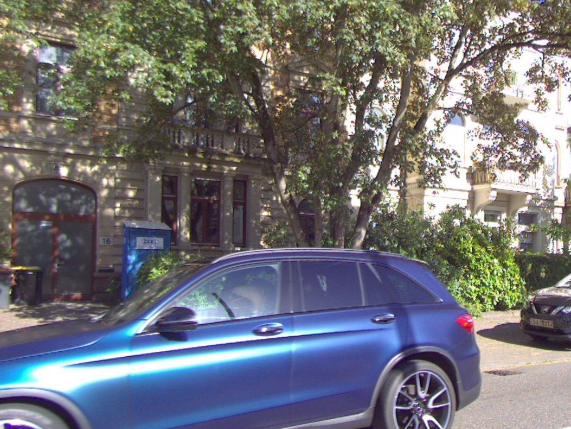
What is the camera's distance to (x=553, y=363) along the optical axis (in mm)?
7983

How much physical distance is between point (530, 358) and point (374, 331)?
18.9 feet

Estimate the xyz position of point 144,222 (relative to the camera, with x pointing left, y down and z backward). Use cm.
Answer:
(381, 25, -1534)

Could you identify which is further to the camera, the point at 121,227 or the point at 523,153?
the point at 121,227

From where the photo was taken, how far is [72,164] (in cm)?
1776

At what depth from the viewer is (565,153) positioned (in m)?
27.2

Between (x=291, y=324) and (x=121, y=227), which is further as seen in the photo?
(x=121, y=227)

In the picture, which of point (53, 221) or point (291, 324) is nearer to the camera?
point (291, 324)

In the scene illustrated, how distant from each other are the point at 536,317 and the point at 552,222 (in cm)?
1489

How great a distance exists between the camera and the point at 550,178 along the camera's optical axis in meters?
24.5

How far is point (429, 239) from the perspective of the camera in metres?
16.6

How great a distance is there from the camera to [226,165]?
1833 cm

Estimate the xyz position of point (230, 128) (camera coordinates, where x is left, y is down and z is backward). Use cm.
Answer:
(176, -272, -1852)

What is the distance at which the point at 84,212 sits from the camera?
18137 millimetres

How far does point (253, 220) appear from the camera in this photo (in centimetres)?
1860

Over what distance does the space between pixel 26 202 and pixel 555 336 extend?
15.5 meters

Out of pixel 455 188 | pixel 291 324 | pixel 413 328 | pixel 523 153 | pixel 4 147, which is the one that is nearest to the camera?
pixel 291 324

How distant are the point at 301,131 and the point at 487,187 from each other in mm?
10438

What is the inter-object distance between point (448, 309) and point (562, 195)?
26.0m

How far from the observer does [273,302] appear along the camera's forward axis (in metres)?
5.15

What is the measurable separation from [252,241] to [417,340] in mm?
14485

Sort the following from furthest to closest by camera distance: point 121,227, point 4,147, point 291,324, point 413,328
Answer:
point 4,147
point 121,227
point 413,328
point 291,324

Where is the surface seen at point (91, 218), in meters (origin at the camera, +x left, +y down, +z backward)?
(6.13, 0.15, -18.19)
